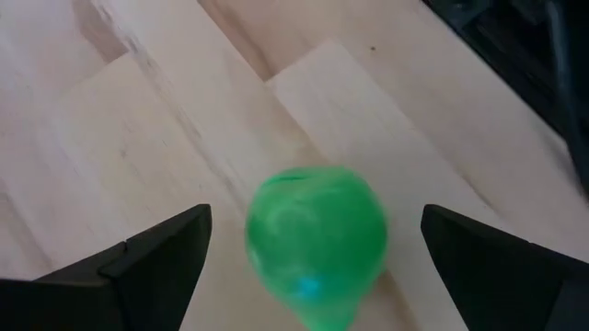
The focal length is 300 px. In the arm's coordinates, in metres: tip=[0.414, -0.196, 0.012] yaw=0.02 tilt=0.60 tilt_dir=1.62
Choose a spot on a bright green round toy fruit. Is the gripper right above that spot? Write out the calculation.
Bright green round toy fruit: at (316, 241)
Going straight down, the gripper lands at: (324, 219)
Gap right in the picture ≈ -0.003 m
Gap up in the picture ≈ -0.008 m
Picture right, in the arm's axes = (cos(yaw), sin(yaw)) = (cos(0.02), sin(0.02)) = (1.000, 0.020)
Picture up, in the arm's axes = (-sin(yaw), cos(yaw)) = (-0.020, 1.000)
Move = gap right · picture right + gap up · picture up = -0.003 · (1.000, 0.020) + (-0.008) · (-0.020, 1.000) = (-0.003, -0.008) m
New position = tip + move = (0.414, -0.196) + (-0.003, -0.008) = (0.411, -0.204) m
Distance to move = √((-0.003)² + (-0.008)²) = 0.009 m
Lined up (within 0.02 m)? 0.009 < 0.02, so yes
